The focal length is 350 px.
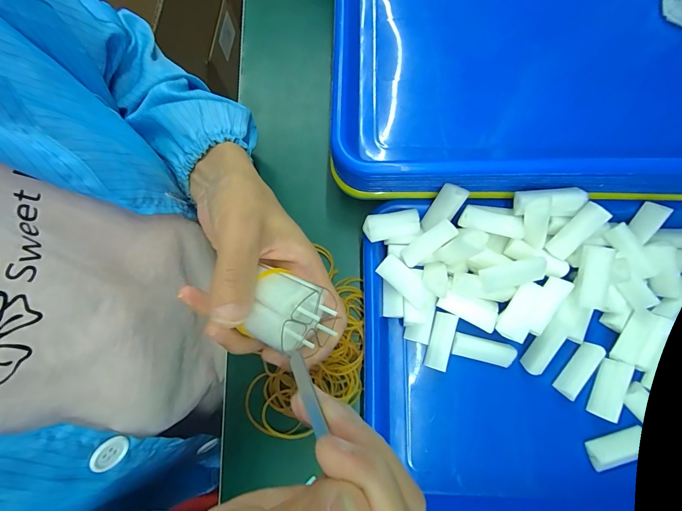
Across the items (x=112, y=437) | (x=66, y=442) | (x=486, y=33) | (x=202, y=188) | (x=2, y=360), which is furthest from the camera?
(x=486, y=33)

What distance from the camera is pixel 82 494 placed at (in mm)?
195

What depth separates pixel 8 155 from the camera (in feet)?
0.517

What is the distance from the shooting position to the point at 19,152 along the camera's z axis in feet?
0.524

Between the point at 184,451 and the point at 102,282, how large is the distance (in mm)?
166

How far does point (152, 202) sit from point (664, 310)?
387 millimetres

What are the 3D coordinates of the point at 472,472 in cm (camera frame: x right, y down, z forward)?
(10.2, 16.8, 27.2)

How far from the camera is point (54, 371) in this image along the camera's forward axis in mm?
177

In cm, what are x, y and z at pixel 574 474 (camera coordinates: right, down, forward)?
(17.7, 16.6, 26.6)

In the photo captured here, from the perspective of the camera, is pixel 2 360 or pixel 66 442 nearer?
pixel 2 360

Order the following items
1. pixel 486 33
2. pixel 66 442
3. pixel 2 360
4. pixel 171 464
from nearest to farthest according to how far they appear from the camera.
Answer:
1. pixel 2 360
2. pixel 66 442
3. pixel 171 464
4. pixel 486 33

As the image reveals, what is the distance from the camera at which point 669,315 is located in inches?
10.97

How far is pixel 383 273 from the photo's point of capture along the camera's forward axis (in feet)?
0.914

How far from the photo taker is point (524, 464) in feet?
0.893

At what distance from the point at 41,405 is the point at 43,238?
82mm

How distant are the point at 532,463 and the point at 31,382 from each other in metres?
0.330

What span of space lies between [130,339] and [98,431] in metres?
0.050

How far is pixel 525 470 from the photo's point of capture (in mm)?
270

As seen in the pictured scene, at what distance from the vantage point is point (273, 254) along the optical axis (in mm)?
206

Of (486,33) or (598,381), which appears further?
(486,33)

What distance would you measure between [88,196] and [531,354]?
1.046ft

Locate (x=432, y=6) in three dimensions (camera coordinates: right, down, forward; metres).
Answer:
(0.102, -0.276, 0.389)

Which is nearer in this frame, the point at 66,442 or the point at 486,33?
the point at 66,442
